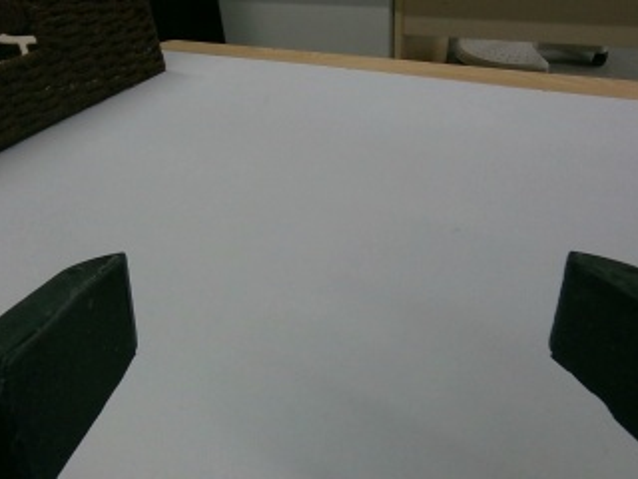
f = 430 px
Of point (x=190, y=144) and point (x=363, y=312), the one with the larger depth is point (x=190, y=144).
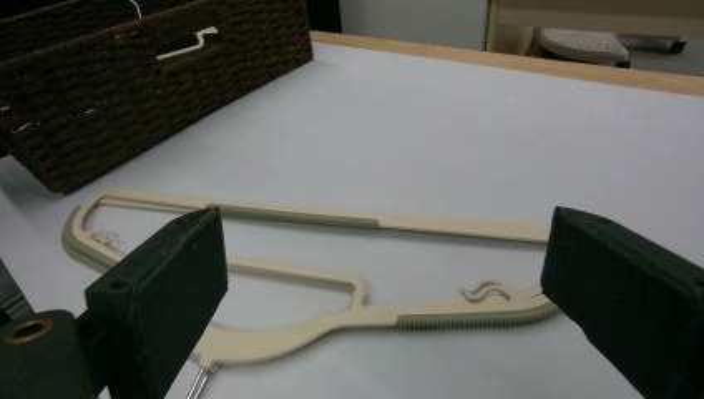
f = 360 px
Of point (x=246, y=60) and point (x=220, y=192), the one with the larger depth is point (x=246, y=60).
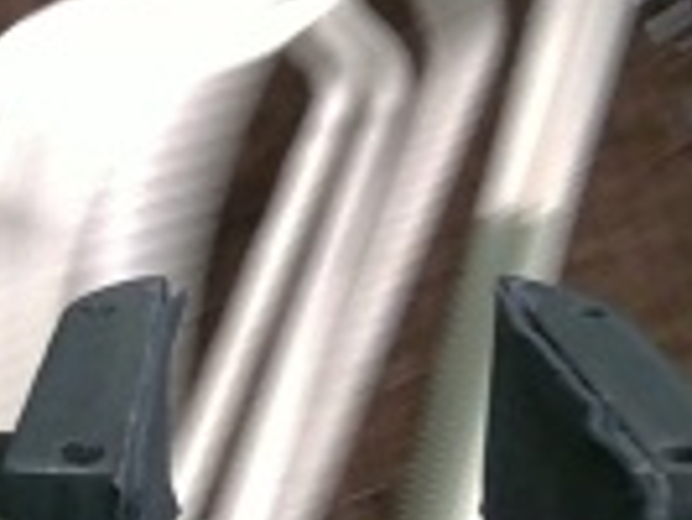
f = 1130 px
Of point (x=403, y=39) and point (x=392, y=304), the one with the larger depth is point (x=403, y=39).
